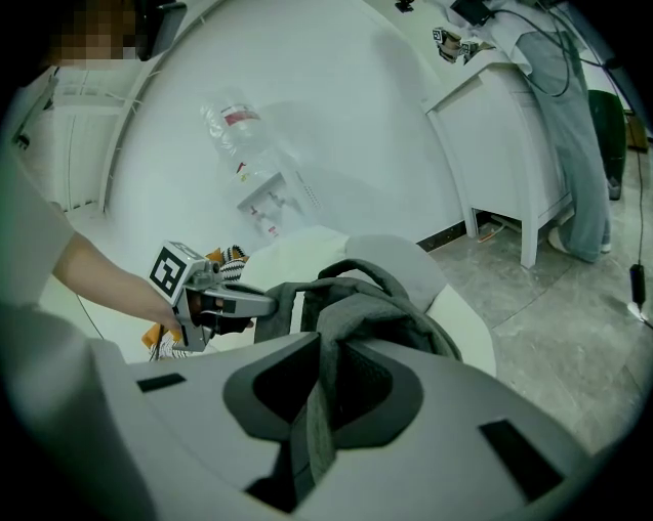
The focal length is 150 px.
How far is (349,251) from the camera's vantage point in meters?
0.411

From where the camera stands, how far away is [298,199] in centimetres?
55.4

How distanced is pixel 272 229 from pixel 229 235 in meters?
0.619

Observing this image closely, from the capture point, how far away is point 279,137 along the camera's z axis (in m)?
0.695

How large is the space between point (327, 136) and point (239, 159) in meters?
0.463

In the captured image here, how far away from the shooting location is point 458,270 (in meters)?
0.643

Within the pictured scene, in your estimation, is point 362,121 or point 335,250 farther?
point 362,121

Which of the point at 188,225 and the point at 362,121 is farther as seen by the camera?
the point at 188,225

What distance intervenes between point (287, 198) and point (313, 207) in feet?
0.346

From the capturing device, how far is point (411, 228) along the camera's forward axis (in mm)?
844

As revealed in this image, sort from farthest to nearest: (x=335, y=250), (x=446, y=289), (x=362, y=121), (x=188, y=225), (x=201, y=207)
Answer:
1. (x=188, y=225)
2. (x=201, y=207)
3. (x=362, y=121)
4. (x=335, y=250)
5. (x=446, y=289)

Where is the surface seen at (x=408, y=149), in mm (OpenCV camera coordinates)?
(439, -587, 651)

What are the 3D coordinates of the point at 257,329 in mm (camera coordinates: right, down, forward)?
(-113, 114, 230)

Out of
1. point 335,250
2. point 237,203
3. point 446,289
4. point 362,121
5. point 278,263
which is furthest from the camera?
point 362,121

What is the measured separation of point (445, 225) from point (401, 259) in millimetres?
784

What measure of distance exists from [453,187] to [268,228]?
40.94 inches

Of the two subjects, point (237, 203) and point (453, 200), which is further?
point (453, 200)

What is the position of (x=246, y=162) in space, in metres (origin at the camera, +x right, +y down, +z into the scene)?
(-0.346, -0.423, 0.548)

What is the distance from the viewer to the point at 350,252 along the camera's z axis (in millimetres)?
408

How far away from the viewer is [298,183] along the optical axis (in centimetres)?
54.9

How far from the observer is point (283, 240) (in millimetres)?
523

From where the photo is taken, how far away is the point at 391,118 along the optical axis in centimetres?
58.7

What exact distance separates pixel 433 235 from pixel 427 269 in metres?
0.745
